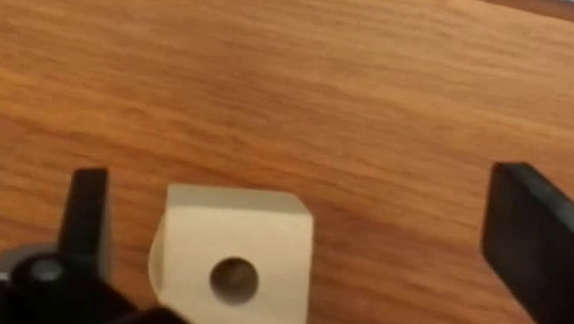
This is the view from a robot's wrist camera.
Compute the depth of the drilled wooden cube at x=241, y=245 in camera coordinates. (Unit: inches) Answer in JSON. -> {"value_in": 7.3}
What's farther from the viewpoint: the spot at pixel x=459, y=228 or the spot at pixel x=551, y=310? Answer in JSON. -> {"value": "spot at pixel x=459, y=228"}
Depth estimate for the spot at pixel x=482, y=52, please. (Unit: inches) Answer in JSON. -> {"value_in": 8.6}
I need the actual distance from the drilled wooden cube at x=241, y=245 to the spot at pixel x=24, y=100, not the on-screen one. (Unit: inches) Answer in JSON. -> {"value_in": 3.0}
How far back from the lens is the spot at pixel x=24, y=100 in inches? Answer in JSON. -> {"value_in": 8.2}
